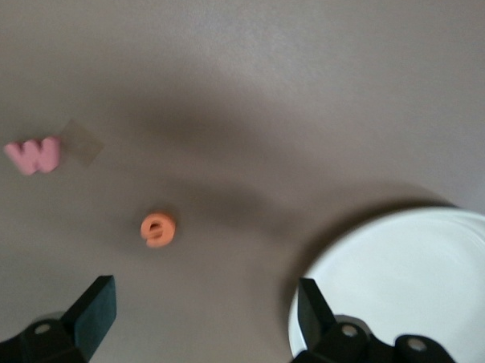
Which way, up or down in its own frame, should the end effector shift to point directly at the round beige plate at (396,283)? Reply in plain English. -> It's down.
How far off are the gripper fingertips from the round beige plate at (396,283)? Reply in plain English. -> 18.1 cm from the fingertips.
